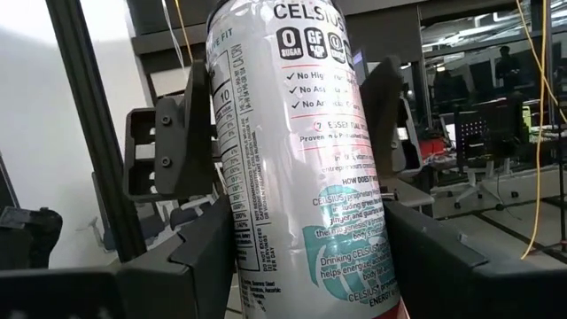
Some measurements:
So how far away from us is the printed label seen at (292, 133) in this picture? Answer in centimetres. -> 8.6 centimetres
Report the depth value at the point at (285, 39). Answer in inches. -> 3.6 inches
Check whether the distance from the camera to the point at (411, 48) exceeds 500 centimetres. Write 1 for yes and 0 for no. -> 0
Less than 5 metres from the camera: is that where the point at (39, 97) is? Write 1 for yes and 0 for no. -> 1
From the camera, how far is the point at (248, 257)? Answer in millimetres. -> 87 millimetres
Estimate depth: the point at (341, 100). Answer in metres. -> 0.093 metres
